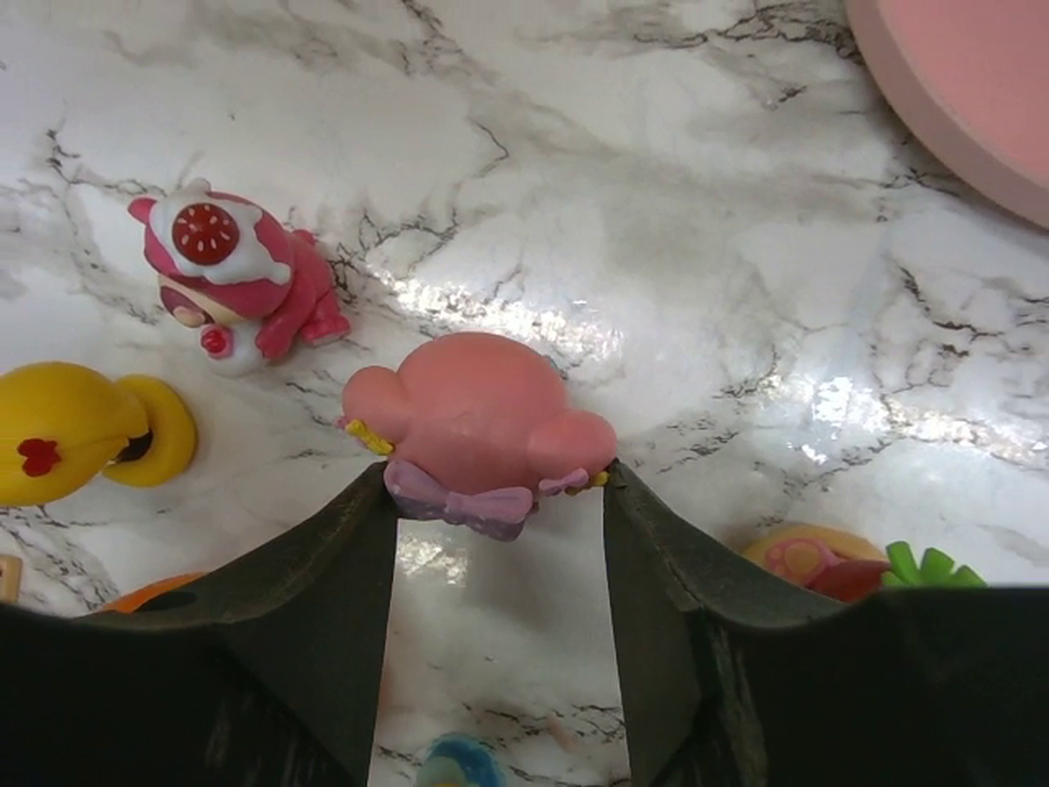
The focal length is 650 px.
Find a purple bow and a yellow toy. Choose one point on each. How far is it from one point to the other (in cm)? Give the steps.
Purple bow: at (464, 502), depth ≈ 12.8 cm
Yellow toy: at (74, 430), depth ≈ 16.0 cm
Offset in the image plane ≈ 10.2 cm
Depth offset = 16.0 - 12.8 = 3.2 cm
Straight-line distance = √(offset in the image plane² + depth offset²) = √(10.2² + 3.2²) = 10.7 cm
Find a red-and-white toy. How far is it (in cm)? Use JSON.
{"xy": [230, 281], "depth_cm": 15.0}
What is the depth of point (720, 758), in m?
0.064
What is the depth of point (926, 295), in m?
0.175
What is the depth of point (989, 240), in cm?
17.4
